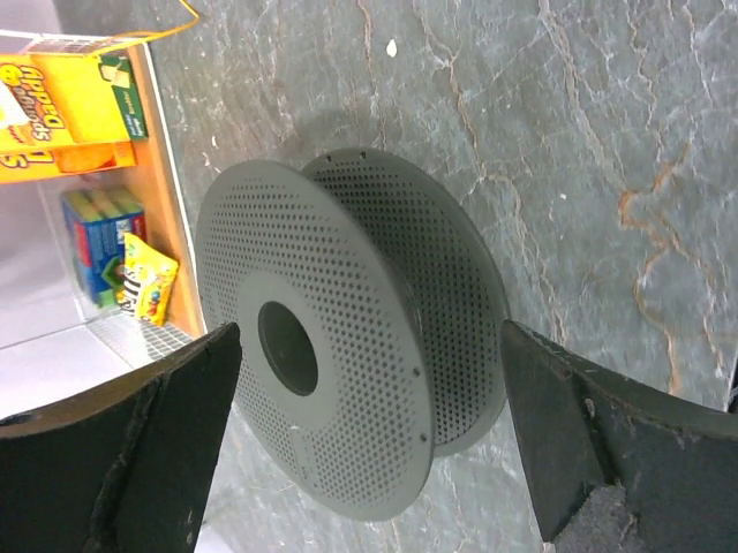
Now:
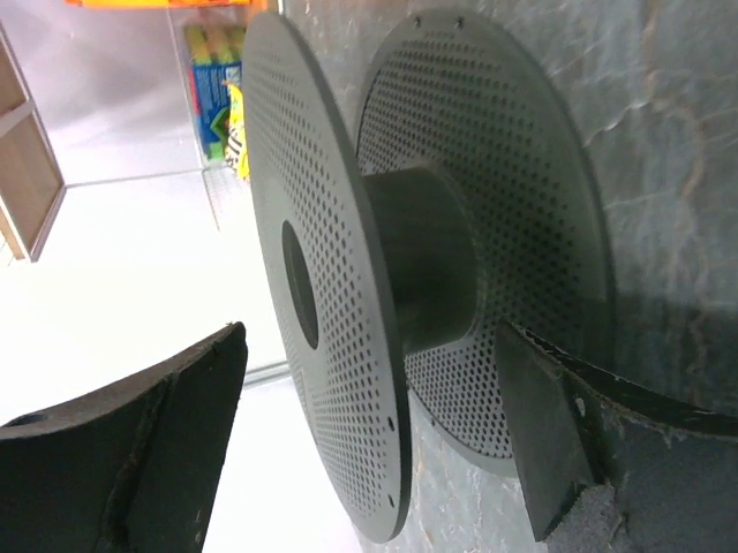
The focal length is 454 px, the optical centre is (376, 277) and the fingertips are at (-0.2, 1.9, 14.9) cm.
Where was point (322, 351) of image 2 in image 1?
[328, 388]
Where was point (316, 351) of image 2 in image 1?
[314, 394]
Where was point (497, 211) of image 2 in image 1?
[416, 259]
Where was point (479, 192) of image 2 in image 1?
[399, 252]
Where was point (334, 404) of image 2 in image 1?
[345, 426]
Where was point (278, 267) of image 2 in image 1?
[252, 347]
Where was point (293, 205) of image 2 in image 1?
[289, 279]
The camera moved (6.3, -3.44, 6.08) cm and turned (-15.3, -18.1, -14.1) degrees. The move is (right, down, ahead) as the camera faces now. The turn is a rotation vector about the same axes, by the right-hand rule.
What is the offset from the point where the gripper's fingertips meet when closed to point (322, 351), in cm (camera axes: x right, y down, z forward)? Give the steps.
Same point in image 1: (328, 388)
Lens distortion: small
Corrected for the turn = (328, 388) rotated by (15.3, 18.1, 14.1) degrees = (461, 268)
Parallax in x = 461 − 322 = 139 px
Pixels from centre = 461 − 376 = 85 px
Depth = (focal length × move right − pixels from centre × move ahead) ÷ parallax = (454 × 6.3 − 85 × 6.08) ÷ 139 = (2860.2 − 516.8) ÷ 139 = 2343.4 ÷ 139 = 16.9 cm
Right of the camera = (x − centre x) × depth ÷ focal length = (322 − 376) × 16.9 ÷ 454 = -2.0 cm
Down from the camera = (y − centre y) × depth ÷ focal length = (351 − 277) × 16.9 ÷ 454 = 2.8 cm
From the fingertips = (right, down, depth) − fingertips = (-2.0, 2.8, 16.9) − (-0.2, 1.9, 14.9) = (-1.8, 0.9, 2.0) cm
Would the fingertips close on that exact spot? no
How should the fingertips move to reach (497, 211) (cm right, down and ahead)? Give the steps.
Same point in image 1: (416, 259)
Lens distortion: small
Corrected for the turn = (416, 259) rotated by (15.3, 18.1, 14.1) degrees = (595, 158)
Parallax in x = 595 − 497 = 98 px
Pixels from centre = 595 − 376 = 219 px
Depth = (focal length × move right − pixels from centre × move ahead) ÷ parallax = (454 × 6.3 − 219 × 6.08) ÷ 98 = (2860.2 − 1331.52) ÷ 98 = 1528.68 ÷ 98 = 15.6 cm
Right of the camera = (x − centre x) × depth ÷ focal length = (497 − 376) × 15.6 ÷ 454 = 4.2 cm
Down from the camera = (y − centre y) × depth ÷ focal length = (211 − 277) × 15.6 ÷ 454 = -2.3 cm
From the fingertips = (right, down, depth) − fingertips = (4.2, -2.3, 15.6) − (-0.2, 1.9, 14.9) = (4.4, -4.2, 0.7) cm
Would the fingertips close on that exact spot? no
